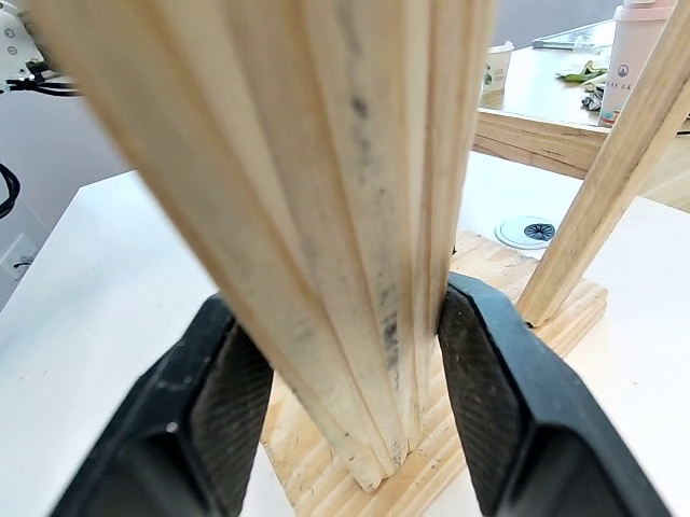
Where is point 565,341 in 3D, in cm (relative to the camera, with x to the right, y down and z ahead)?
(13.1, 4.3, 20.1)

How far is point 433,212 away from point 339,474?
0.137 metres

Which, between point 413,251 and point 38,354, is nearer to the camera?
point 413,251

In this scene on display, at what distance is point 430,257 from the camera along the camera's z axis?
2.57 inches

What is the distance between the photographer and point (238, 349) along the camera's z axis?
0.213 feet

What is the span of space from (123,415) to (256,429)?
2.8 centimetres

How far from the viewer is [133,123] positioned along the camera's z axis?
0.036 metres

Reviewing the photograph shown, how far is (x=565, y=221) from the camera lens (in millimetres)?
163

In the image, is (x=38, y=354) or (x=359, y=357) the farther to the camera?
(x=38, y=354)

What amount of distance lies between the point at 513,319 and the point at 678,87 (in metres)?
0.118

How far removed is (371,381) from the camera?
0.079m

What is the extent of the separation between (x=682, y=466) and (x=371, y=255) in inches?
8.48

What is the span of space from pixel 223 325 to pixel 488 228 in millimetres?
323

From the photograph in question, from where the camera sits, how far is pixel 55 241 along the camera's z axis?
0.547m

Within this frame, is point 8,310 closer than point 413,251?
No

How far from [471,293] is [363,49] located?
55 mm

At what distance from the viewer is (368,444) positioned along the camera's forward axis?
10.7 centimetres

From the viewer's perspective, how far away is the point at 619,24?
13.95 inches

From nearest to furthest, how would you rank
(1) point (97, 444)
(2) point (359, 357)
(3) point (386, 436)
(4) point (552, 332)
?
1. (1) point (97, 444)
2. (2) point (359, 357)
3. (3) point (386, 436)
4. (4) point (552, 332)

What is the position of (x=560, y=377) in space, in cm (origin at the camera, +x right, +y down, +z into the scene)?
(3.6, 1.8, 5.6)

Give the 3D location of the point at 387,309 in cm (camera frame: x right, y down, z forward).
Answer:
(0.7, 0.8, 6.6)

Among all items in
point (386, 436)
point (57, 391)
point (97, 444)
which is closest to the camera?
point (97, 444)

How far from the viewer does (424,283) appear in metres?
0.068
